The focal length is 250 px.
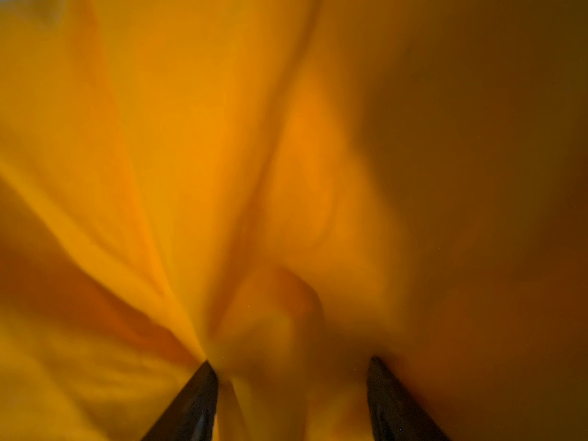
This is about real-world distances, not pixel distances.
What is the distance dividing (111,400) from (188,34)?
0.398ft

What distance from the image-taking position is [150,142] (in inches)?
2.61

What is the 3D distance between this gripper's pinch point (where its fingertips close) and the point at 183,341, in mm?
40

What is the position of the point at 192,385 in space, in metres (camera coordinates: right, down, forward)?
(-0.032, 0.049, 0.076)

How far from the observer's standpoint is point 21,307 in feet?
0.249

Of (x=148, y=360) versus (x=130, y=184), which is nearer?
(x=130, y=184)

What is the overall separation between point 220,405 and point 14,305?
0.247 feet

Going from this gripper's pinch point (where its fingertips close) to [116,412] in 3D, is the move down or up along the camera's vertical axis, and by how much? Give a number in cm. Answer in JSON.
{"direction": "down", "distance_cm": 1.8}

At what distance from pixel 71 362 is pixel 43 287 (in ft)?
0.095

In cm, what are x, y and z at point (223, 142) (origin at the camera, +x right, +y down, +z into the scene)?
(-1.8, -1.8, 6.2)

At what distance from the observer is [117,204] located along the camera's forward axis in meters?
0.072

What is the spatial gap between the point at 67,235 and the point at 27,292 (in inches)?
0.96

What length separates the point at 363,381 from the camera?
0.094 m

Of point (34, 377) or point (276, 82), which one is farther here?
point (34, 377)

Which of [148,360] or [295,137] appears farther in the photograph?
[148,360]

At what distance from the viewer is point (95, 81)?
65 mm

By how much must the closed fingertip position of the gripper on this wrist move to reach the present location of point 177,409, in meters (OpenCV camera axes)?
(-0.029, -0.003, -0.025)

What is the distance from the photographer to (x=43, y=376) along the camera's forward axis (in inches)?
3.30

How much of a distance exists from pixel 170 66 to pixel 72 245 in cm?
5.7

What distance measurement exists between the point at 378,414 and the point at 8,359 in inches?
4.84

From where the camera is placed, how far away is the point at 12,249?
0.235 ft

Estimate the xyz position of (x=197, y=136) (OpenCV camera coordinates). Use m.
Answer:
(-0.025, -0.020, 0.063)

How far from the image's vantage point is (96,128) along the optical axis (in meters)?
0.067

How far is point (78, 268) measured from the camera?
0.077 meters

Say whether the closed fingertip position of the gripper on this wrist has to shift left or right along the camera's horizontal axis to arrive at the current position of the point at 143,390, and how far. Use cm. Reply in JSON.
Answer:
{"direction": "left", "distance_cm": 5.6}
